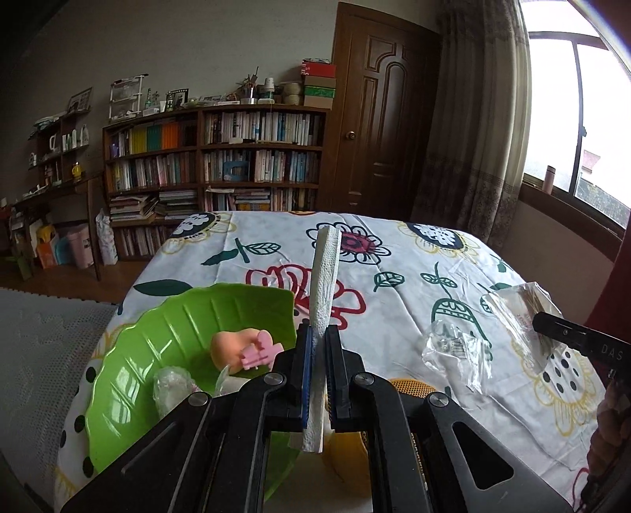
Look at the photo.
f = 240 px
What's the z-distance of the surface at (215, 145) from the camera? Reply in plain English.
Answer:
From the viewpoint of this photo, the surface at (215, 145) is 128.6 centimetres away.
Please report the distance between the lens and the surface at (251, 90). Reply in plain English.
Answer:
Measured from the camera, the surface at (251, 90) is 118.3 centimetres away.
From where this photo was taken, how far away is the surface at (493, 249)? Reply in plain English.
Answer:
From the lens, the surface at (493, 249) is about 119.1 centimetres away.
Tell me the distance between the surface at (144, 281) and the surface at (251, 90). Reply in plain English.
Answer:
Between the surface at (144, 281) and the surface at (251, 90), the distance is 144.8 centimetres.
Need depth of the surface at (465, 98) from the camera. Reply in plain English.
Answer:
The distance between the camera and the surface at (465, 98) comes out to 109.5 centimetres.
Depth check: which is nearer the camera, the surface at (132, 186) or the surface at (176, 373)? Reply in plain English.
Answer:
In the depth comparison of the surface at (132, 186) and the surface at (176, 373), the closer one is the surface at (176, 373).
